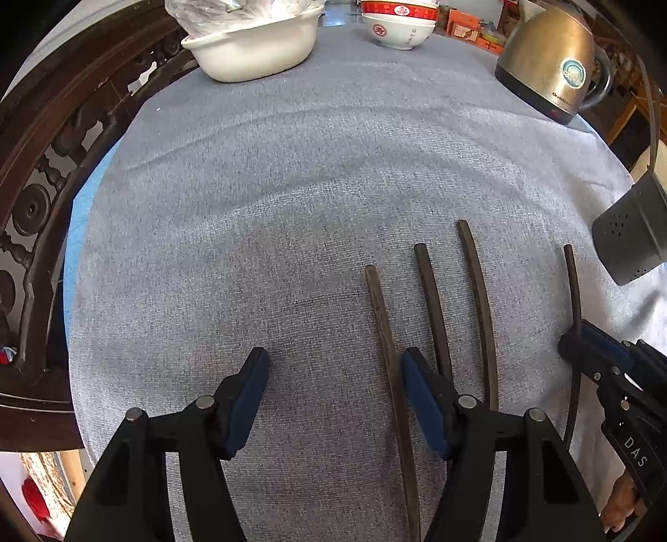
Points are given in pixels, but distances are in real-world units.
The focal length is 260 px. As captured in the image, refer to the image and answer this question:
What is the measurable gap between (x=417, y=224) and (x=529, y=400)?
0.129 m

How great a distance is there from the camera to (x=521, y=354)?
0.384 ft

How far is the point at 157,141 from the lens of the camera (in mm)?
191

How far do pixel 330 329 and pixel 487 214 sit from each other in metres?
0.130

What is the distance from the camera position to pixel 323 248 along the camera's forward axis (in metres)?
0.142

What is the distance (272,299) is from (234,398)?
65mm

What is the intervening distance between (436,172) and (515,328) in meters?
0.118

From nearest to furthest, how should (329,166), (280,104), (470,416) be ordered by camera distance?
(470,416), (329,166), (280,104)

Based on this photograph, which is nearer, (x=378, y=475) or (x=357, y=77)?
(x=378, y=475)

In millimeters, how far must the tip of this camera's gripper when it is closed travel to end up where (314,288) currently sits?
35

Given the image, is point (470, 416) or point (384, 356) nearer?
point (470, 416)

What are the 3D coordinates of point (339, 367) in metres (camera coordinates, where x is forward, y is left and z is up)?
(0.120, -0.003, -0.040)

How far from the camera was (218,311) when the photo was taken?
0.430ft

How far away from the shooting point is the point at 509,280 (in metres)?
0.132

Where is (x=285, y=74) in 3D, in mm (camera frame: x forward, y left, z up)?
(220, 56, 248)

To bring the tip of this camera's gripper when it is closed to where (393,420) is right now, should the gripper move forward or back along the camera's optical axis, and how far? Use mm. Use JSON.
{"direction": "back", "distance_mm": 20}

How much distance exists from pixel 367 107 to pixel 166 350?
0.797ft

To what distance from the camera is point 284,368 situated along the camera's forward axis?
0.121 meters

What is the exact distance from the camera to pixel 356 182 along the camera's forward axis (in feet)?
0.513

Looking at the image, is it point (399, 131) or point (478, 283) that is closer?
point (478, 283)

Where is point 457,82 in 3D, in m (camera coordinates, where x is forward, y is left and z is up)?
(0.216, -0.157, 0.256)

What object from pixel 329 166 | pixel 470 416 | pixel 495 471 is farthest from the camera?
pixel 329 166

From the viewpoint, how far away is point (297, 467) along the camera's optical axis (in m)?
0.103

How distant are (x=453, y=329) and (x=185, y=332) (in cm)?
14.9

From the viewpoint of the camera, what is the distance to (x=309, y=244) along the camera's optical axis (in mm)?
143

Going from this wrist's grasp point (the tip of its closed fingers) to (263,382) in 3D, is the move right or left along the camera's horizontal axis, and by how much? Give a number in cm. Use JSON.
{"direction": "left", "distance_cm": 3.0}

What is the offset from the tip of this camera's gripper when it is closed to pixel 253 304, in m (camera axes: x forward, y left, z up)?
(0.002, 0.042, 0.025)
